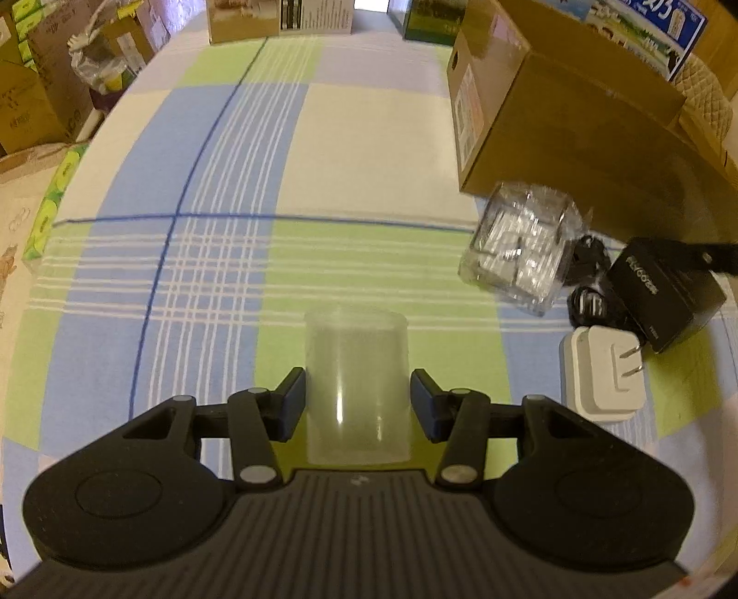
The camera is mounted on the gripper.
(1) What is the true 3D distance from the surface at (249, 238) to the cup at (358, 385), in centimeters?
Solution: Roughly 12.6 cm
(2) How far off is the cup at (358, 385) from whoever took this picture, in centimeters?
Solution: Roughly 13.2 cm
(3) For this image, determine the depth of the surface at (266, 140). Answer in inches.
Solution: Roughly 9.8 in
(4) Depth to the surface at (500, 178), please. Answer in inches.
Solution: Roughly 8.9 in
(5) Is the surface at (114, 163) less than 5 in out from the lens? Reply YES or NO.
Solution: NO
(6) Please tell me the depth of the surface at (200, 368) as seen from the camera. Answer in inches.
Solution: Roughly 6.7 in
